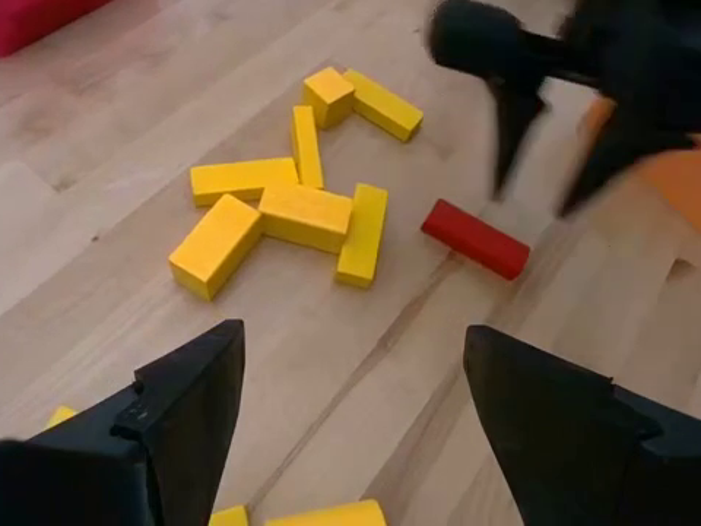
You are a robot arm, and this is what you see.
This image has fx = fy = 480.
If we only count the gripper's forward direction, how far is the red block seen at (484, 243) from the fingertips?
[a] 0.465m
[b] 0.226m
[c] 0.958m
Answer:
b
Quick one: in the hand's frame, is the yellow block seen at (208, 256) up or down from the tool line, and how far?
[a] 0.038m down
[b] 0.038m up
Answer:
a
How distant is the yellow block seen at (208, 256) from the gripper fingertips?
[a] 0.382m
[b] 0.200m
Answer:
b
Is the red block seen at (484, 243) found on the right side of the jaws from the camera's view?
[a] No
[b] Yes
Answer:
b
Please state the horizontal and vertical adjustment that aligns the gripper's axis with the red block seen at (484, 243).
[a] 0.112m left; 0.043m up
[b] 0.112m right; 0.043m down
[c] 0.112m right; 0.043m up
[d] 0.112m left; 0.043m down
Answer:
b
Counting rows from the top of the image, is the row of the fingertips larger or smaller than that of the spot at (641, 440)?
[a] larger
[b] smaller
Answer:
b
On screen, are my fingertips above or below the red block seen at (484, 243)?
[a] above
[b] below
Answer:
b
